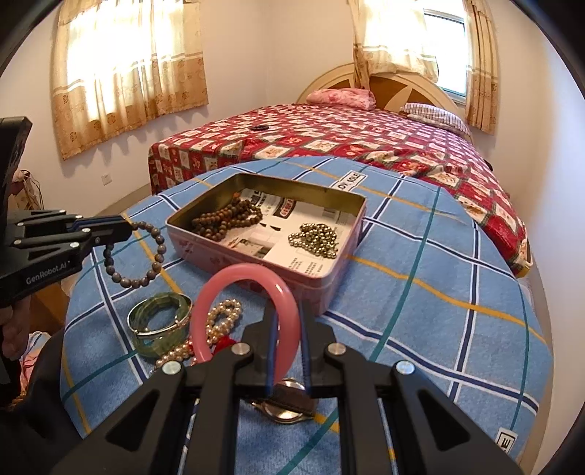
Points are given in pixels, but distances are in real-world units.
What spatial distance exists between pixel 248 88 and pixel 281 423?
9.580 ft

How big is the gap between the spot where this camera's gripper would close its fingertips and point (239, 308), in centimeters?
8.1

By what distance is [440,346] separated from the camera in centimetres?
14.4

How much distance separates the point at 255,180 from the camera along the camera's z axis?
0.32m

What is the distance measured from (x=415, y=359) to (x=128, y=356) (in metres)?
0.25

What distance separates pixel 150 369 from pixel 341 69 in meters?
2.66

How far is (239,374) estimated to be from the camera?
6.4 centimetres

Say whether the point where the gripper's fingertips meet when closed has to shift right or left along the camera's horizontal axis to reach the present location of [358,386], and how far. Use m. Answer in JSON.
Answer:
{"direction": "right", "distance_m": 0.020}

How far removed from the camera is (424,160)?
503 millimetres

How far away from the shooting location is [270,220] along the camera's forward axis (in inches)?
11.96

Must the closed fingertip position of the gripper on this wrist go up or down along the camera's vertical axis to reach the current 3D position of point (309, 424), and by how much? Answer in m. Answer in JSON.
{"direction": "down", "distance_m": 0.080}

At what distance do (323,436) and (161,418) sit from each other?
0.12 meters

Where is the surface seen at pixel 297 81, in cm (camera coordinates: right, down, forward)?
(14.1, -198.0, 210.3)

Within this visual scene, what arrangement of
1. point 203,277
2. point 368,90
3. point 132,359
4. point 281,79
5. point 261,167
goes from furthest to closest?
point 281,79 → point 368,90 → point 261,167 → point 203,277 → point 132,359

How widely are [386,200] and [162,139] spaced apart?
2.14 meters

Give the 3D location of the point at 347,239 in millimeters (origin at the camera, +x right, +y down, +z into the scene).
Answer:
(54, -9, 192)

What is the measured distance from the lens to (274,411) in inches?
4.77

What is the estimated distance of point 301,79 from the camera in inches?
80.96

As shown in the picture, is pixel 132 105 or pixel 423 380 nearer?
pixel 423 380

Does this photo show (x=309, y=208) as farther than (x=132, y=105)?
No

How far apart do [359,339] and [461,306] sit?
0.12 meters

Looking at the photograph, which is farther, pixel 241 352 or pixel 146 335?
pixel 146 335

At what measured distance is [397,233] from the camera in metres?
0.27

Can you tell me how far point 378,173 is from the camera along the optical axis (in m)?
0.40

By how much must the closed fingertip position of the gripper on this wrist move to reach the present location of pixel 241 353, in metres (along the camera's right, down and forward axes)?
(-0.016, -0.001, -0.059)

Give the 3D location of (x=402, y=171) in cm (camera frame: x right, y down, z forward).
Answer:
(25.8, -17.1, 42.5)

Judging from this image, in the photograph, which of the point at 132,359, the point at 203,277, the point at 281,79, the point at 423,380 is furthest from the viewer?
the point at 281,79
